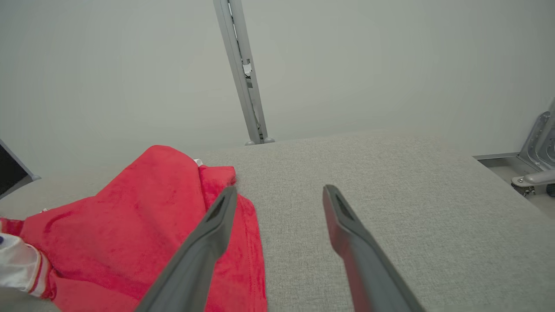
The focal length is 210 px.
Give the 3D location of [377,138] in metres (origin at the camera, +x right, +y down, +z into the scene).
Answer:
(0.203, -0.070, 0.430)

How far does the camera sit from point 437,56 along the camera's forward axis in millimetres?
598

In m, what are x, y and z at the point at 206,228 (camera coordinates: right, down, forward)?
(-0.026, 0.020, 0.077)

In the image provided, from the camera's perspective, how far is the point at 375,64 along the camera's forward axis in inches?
24.59

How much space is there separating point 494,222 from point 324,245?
196mm

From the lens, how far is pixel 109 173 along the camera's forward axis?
18.83 inches

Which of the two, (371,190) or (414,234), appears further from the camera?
(371,190)

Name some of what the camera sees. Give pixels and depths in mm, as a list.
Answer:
- garment [143,225]: 262 mm

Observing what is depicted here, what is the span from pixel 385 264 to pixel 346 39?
68.2cm

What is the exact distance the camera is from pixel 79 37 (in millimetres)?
590

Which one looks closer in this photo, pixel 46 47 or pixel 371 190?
pixel 371 190

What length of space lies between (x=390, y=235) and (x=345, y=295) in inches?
3.50

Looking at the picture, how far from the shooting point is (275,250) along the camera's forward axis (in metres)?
0.241

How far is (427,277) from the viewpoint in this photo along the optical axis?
0.643 ft

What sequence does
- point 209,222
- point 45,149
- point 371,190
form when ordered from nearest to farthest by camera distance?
point 209,222, point 371,190, point 45,149

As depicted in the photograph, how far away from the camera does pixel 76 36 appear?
0.587 m

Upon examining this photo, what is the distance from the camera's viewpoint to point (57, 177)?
1.689 feet

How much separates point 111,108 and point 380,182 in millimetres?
855
